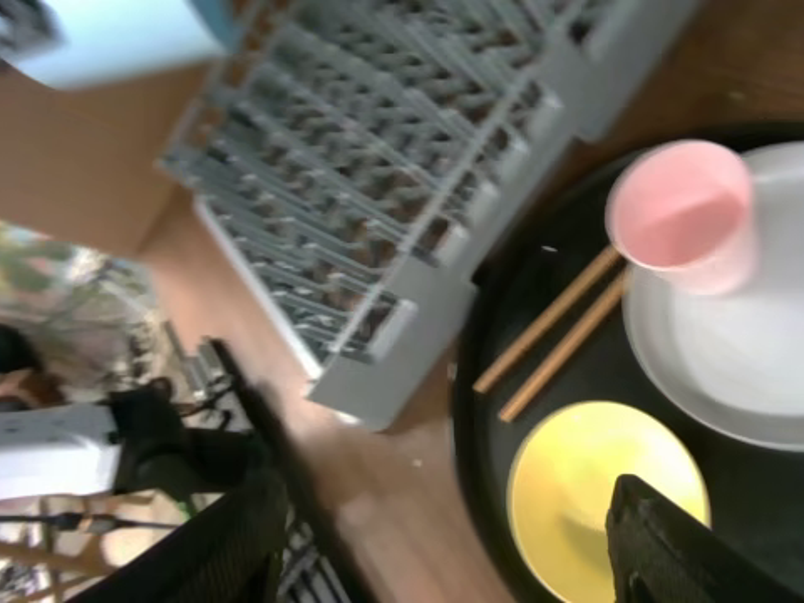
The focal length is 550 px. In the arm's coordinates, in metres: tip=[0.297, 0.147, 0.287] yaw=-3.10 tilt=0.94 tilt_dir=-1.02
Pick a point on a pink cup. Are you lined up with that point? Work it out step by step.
Pink cup: pixel (679, 200)
Where the gripper would land, going straight down: (719, 499)
Error right in the image ≈ 0.013 m, after correcting for the viewing angle (in raw pixels, the point is left of the landing spot)
Error up in the image ≈ 0.173 m
Image right, in the arm's axes = (cos(yaw), sin(yaw)) = (cos(-3.10), sin(-3.10)) = (-0.999, -0.042)
Image up, in the arm's axes = (-sin(yaw), cos(yaw)) = (0.042, -0.999)
Move = error right × image right + error up × image up = 0.013 × (-0.999, -0.042) + 0.173 × (0.042, -0.999) = (-0.006, -0.173) m
New position = tip + move = (0.297, 0.147) + (-0.006, -0.173) = (0.291, -0.026) m
Distance to move = √((-0.006)² + (-0.173)²) = 0.173 m
Lined up (within 0.02 m)? 0.173 ≥ 0.02, so no
